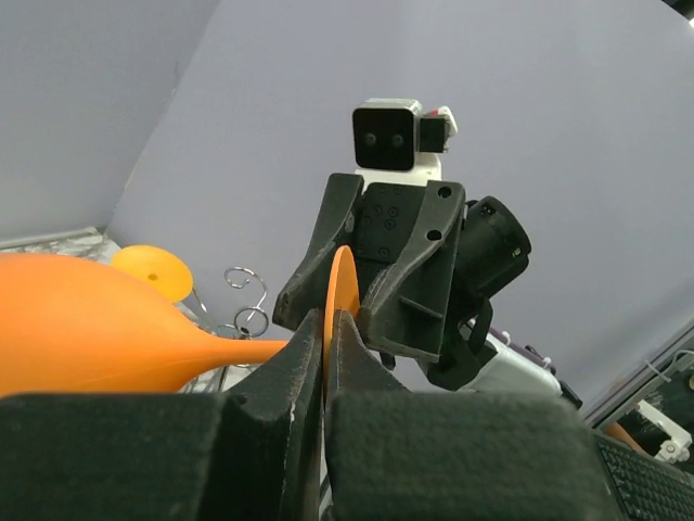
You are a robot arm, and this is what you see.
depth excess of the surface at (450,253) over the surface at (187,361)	79 millimetres
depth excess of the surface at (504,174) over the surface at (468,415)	695 millimetres
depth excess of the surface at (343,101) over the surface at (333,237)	552 millimetres
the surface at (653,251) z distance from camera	691 millimetres
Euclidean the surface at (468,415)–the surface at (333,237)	196 millimetres
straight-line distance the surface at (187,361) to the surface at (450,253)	144 millimetres
